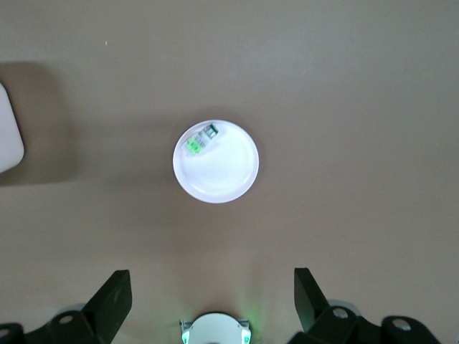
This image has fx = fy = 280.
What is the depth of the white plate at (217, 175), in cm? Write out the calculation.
Actual size ~ 18.5 cm
Edge pixels: (173, 161), (258, 161)
Size in pixels = 258 - 173 = 85 px
Distance = focal length * actual size / size in pixels = 280 * 18.5 / 85 = 60.9 cm
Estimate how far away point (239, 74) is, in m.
0.56
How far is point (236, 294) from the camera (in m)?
0.73
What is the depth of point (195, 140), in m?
0.57
